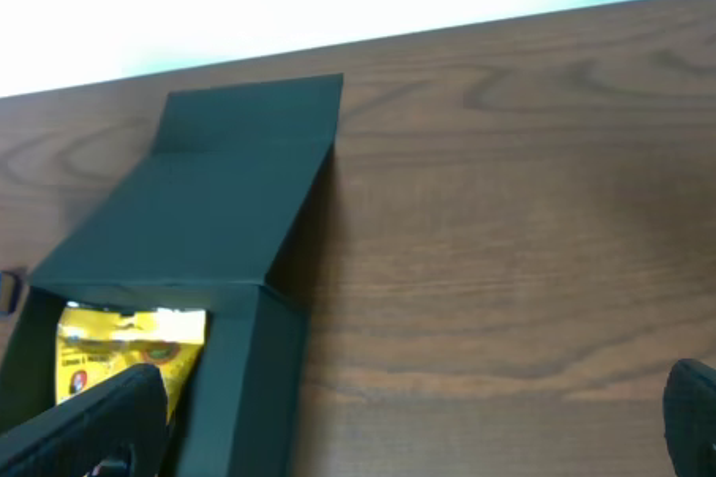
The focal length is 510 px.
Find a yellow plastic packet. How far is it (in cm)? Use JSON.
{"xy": [108, 341], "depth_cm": 40.0}
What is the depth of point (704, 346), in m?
0.341
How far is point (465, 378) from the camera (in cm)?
36.6
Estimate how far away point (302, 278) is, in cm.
42.7
